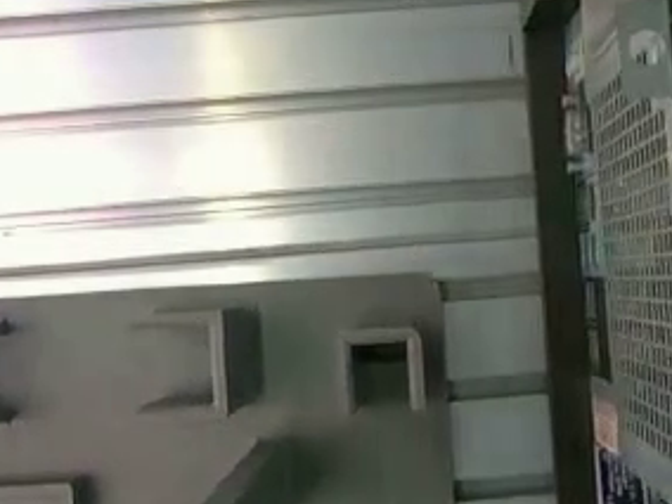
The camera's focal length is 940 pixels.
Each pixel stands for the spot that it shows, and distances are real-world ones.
| the spot at pixel (453, 237) / the spot at pixel (654, 143) distance | 13.9 cm |
| the spot at pixel (453, 237) depth (from camera) | 37.2 cm |
| the spot at pixel (341, 136) z-depth | 37.6 cm |
| the spot at pixel (287, 308) camera distance | 37.0 cm |
| z offset the spot at pixel (550, 31) from the spot at pixel (654, 143) | 11.0 cm |
